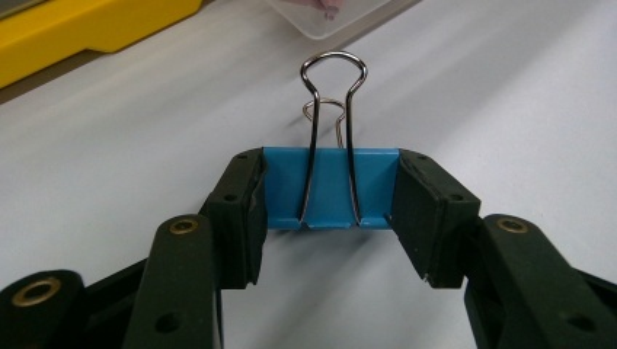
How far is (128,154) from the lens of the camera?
5.08 inches

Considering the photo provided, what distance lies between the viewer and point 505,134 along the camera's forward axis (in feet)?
0.461

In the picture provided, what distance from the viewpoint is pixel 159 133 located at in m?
0.134

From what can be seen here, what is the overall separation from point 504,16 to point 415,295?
16.5cm

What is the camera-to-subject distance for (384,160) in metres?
0.097

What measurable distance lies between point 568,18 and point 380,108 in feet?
0.436

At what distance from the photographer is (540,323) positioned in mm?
45

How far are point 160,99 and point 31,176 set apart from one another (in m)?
0.058

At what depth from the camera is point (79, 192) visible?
0.396 feet

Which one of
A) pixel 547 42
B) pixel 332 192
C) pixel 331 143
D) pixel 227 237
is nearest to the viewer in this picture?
pixel 227 237

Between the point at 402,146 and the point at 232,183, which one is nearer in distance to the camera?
the point at 232,183

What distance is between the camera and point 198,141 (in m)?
0.133

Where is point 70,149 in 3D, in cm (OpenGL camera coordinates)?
(-9.8, 1.1, -12.9)

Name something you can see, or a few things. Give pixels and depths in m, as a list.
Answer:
- blue clip (331, 188): 0.100 m

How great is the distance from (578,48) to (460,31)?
0.063 meters

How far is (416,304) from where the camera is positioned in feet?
0.353

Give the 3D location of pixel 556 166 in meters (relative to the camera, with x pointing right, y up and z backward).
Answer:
(0.106, 0.004, -0.134)

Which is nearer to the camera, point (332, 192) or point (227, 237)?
point (227, 237)
